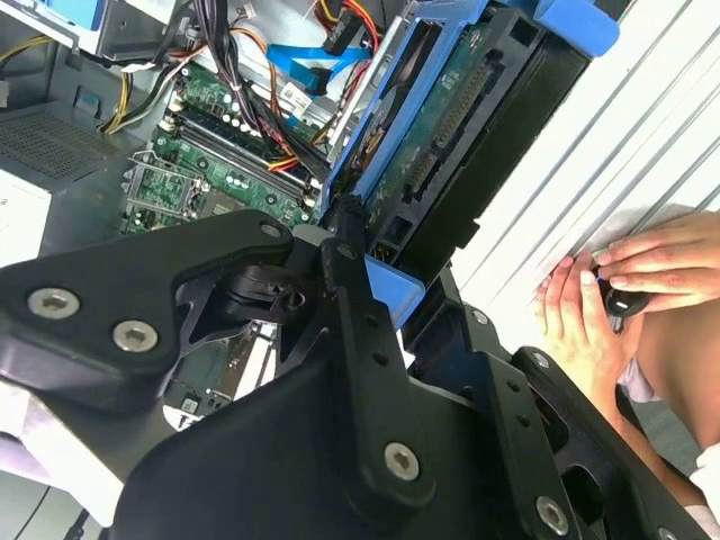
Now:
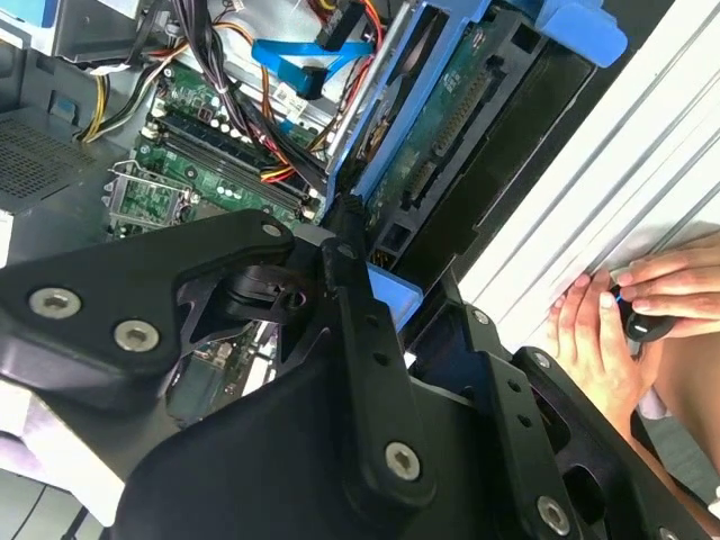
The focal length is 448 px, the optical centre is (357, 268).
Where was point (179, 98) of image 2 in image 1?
[194, 95]
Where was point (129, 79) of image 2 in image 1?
[150, 77]
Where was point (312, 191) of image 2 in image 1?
[313, 181]
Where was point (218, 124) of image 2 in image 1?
[229, 119]
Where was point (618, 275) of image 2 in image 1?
[598, 255]
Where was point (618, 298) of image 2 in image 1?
[598, 277]
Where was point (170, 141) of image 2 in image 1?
[185, 133]
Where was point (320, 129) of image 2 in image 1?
[321, 126]
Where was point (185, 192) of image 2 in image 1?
[196, 181]
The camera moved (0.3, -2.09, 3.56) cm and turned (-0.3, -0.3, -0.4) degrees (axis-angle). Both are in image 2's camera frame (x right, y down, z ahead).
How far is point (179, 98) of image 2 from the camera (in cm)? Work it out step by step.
In image 1: (194, 95)
Lens distortion: small
With the camera's turn undone = (194, 95) rotated by (0.3, 0.3, 0.4) degrees = (198, 92)
Parallax in x = 198 − 179 = 19 px
Pixels from centre = 198 − 357 = -159 px
Depth = (focal length × move right − pixels from centre × move ahead) ÷ parallax = (448 × 0.3 − (-159) × 3.56) ÷ 19 = (134.4 − (-566.04)) ÷ 19 = 700.44 ÷ 19 = 36.9 cm
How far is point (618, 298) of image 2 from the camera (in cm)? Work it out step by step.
In image 1: (598, 277)
Lens distortion: small
With the camera's turn undone = (598, 277) rotated by (0.3, 0.3, 0.4) degrees = (601, 276)
Parallax in y = 276 − 298 = -22 px
Pixels from centre = 276 − 268 = 8 px
Depth = (focal length × move down − pixels from centre × move ahead) ÷ parallax = (448 × (-2.09) − 8 × 3.56) ÷ (-22) = (-936.32 − 28.48) ÷ (-22) = -964.8 ÷ (-22) = 43.9 cm
